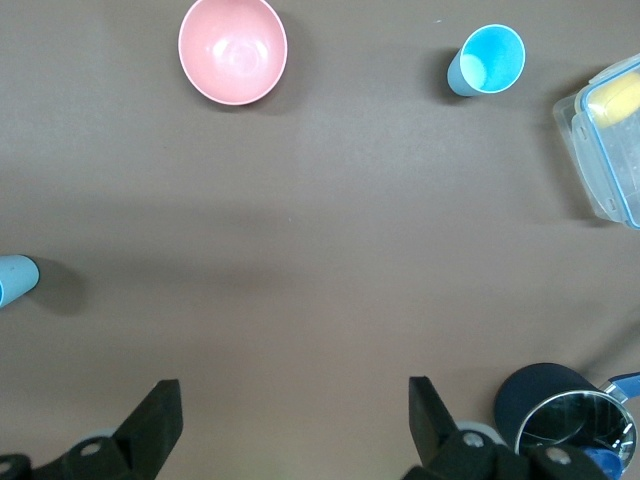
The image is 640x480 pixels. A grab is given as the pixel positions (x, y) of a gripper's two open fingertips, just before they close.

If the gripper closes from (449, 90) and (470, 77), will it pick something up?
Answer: Yes

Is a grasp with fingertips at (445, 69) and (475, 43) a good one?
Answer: No

